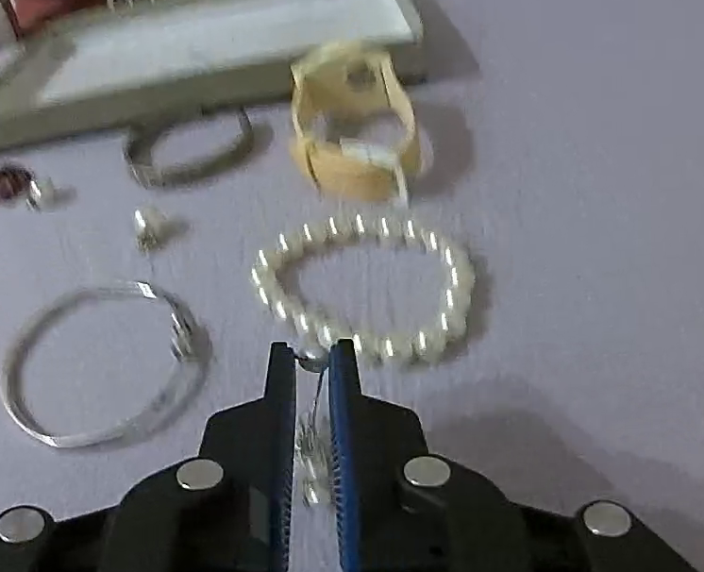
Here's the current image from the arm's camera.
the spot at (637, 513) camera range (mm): 127
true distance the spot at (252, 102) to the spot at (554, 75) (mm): 168
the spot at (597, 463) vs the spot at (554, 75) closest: spot at (597, 463)
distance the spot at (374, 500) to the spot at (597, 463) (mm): 90
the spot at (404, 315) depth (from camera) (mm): 184
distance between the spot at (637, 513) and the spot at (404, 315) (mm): 93
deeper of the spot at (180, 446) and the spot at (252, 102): spot at (252, 102)
